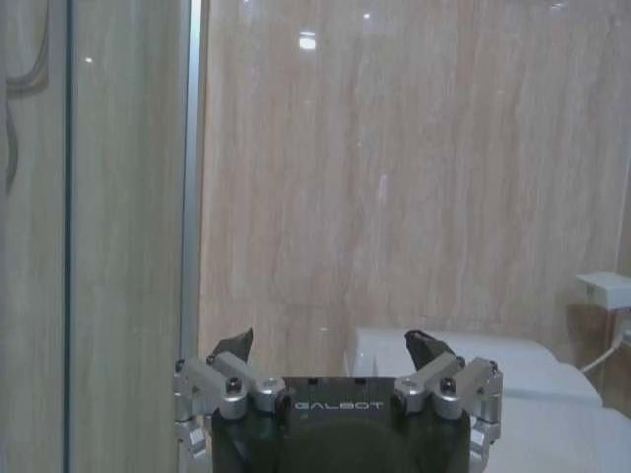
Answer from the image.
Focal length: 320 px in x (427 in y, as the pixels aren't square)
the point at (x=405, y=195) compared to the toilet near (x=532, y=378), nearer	the toilet near (x=532, y=378)
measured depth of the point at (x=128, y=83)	71 cm
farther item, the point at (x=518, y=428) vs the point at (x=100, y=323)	the point at (x=100, y=323)
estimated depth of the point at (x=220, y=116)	73 cm
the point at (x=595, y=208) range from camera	76 cm
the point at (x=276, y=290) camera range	74 cm
